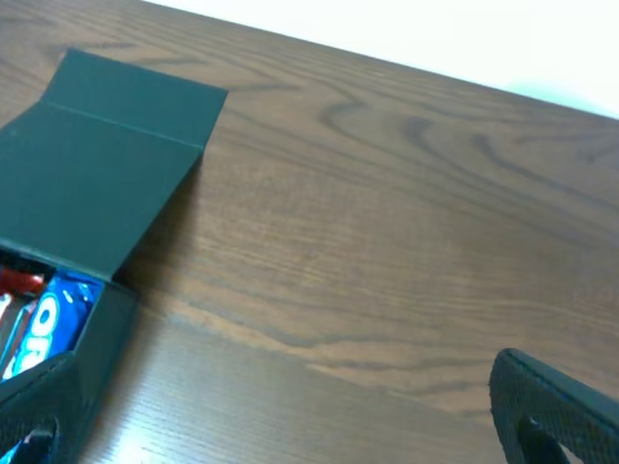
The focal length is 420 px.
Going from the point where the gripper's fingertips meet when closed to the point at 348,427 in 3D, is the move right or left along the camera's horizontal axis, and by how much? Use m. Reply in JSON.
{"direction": "right", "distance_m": 0.041}

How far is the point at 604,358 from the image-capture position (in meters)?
0.41

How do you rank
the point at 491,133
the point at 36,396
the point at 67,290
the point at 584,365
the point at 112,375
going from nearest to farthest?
the point at 36,396, the point at 67,290, the point at 112,375, the point at 584,365, the point at 491,133

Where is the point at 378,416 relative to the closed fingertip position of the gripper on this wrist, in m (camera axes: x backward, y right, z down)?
(-0.284, 0.068, 0.131)

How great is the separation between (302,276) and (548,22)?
1.128ft

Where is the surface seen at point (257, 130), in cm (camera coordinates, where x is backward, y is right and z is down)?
(-45.5, -5.8, -11.1)

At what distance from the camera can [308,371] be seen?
386 millimetres

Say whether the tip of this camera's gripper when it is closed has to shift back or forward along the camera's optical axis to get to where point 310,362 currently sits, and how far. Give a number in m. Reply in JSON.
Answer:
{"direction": "forward", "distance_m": 0.293}

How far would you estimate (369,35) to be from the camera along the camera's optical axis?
0.48 meters

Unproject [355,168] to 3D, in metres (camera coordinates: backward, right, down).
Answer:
(-0.449, 0.048, -0.068)

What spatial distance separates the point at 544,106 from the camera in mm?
483

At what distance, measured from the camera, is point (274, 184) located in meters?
0.44

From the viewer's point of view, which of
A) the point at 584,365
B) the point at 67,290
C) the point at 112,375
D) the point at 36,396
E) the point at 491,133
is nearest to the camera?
the point at 36,396

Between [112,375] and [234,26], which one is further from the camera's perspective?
[234,26]

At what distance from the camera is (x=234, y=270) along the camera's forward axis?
409mm

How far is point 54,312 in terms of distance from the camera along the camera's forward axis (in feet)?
1.02

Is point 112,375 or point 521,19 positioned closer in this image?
point 112,375

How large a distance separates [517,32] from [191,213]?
0.38 m

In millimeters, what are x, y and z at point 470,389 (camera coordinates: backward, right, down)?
(-390, 145, 144)

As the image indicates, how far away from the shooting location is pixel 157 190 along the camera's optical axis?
39.1cm

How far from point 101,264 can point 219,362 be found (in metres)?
0.14

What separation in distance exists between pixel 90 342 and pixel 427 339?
29.5 cm

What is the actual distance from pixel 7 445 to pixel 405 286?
375mm

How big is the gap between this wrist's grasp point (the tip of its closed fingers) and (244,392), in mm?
308

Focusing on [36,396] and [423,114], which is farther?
[423,114]

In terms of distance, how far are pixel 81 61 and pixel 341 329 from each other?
16.55 inches

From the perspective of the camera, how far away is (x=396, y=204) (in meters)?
0.44
